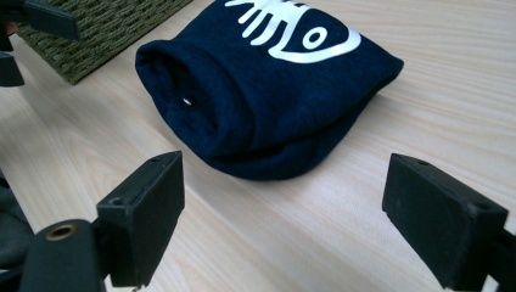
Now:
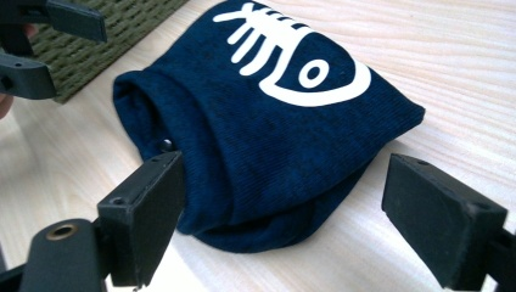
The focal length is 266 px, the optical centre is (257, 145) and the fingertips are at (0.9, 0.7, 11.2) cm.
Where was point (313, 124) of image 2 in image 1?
[316, 74]
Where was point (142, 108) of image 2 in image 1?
[164, 72]
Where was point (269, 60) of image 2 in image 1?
[276, 32]
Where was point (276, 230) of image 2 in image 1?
[289, 153]
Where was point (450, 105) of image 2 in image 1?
[423, 69]
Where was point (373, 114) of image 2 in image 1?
[364, 62]
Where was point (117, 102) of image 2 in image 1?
[140, 69]
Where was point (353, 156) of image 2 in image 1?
[350, 92]
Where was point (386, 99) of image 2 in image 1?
[374, 52]
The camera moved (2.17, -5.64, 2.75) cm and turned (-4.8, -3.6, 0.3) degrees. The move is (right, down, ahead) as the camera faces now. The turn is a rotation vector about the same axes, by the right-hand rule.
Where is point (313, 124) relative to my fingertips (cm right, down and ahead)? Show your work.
In image 1: (316, 74)
Lens distortion: small
With the camera's turn undone = (316, 74) rotated by (4.8, 3.6, -0.3) degrees = (335, 48)
Disparity in y = 48 - 124 = -76 px
Pixels from centre = 48 - 145 = -97 px
Depth = (focal length * move down - pixels from centre * move ahead) / disparity = (266 * (-5.64) - (-97) * 2.75) / (-76) = (-1500.24 - (-266.75)) / (-76) = -1233.49 / (-76) = 16.2 cm
Right of the camera = (x - centre x) * depth / focal length = (313 - 257) * 16.2 / 266 = 3.4 cm
Down from the camera = (y - centre y) * depth / focal length = (124 - 145) * 16.2 / 266 = -1.3 cm
From the fingertips = (right, down, depth) - fingertips = (3.4, -1.3, 16.2) - (0.9, 0.7, 11.2) = (2.5, -2.0, 5.0) cm
Between the fingers? no
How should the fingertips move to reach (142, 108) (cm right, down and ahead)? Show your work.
In image 1: (164, 72)
Lens distortion: small
With the camera's turn undone = (164, 72) rotated by (4.8, 3.6, -0.3) degrees = (180, 50)
Disparity in y = 50 - 108 = -58 px
Pixels from centre = 50 - 145 = -95 px
Depth = (focal length * move down - pixels from centre * move ahead) / disparity = (266 * (-5.64) - (-95) * 2.75) / (-58) = (-1500.24 - (-261.25)) / (-58) = -1238.99 / (-58) = 21.4 cm
Right of the camera = (x - centre x) * depth / focal length = (142 - 257) * 21.4 / 266 = -9.3 cm
Down from the camera = (y - centre y) * depth / focal length = (108 - 145) * 21.4 / 266 = -3.0 cm
From the fingertips = (right, down, depth) - fingertips = (-9.3, -3.0, 21.4) - (0.9, 0.7, 11.2) = (-10.2, -3.7, 10.2) cm
Between the fingers? no
